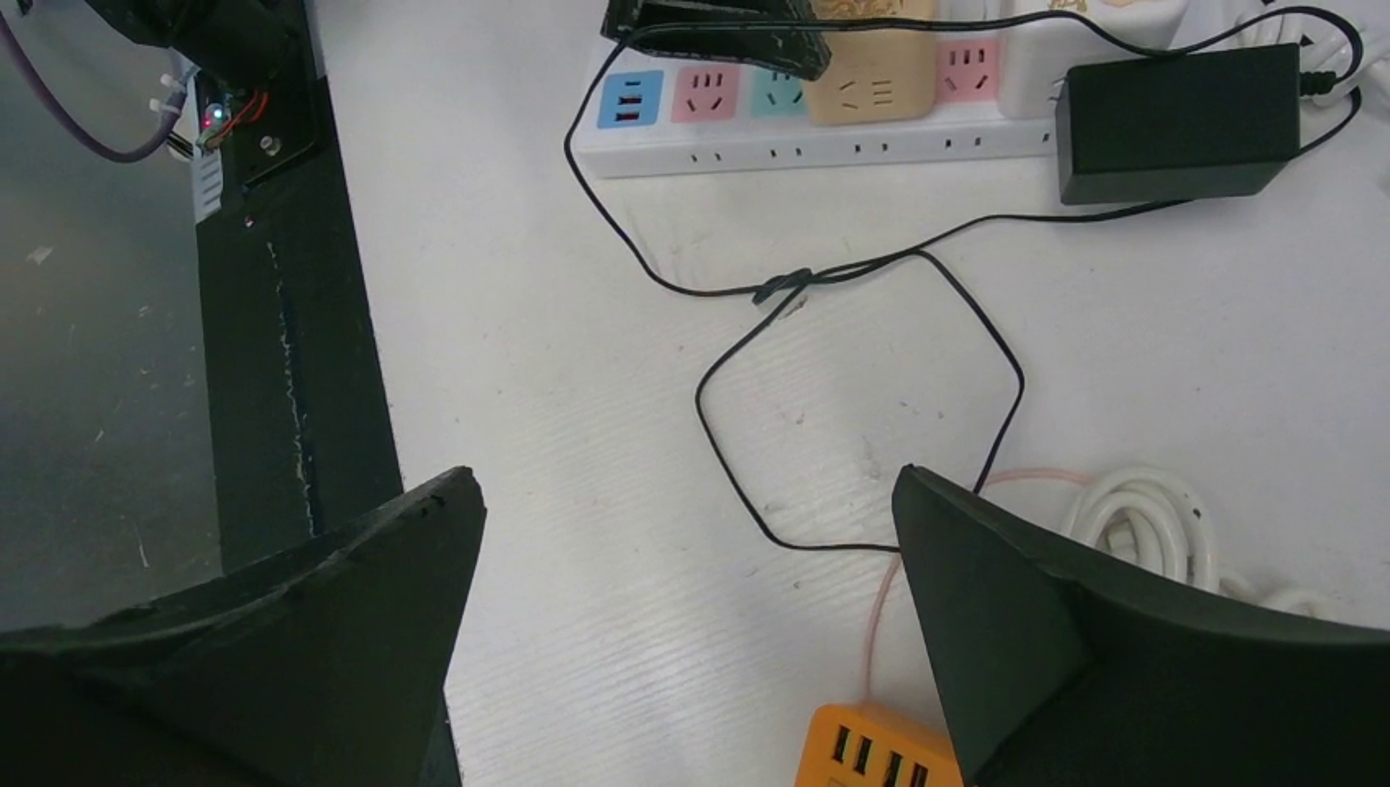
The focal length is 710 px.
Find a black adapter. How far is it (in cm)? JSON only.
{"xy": [1174, 123], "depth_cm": 25.5}
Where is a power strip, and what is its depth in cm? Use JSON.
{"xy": [687, 115], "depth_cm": 36.0}
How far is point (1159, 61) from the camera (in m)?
0.258
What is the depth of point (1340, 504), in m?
0.264
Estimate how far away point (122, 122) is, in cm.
56.2
